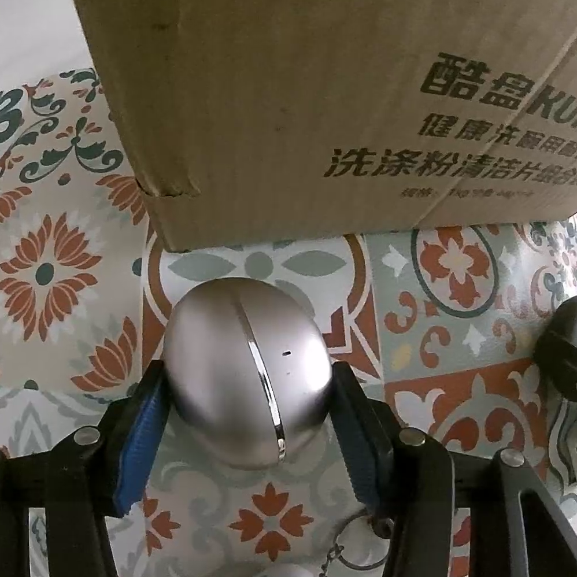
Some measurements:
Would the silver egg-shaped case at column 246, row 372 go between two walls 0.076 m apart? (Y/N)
Y
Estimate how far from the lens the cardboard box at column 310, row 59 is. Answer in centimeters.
5.7 cm
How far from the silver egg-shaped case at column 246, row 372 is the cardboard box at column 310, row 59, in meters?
0.074 m
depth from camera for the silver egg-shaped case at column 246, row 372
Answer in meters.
0.090 m
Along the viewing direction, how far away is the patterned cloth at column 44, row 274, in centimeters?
13.6 cm
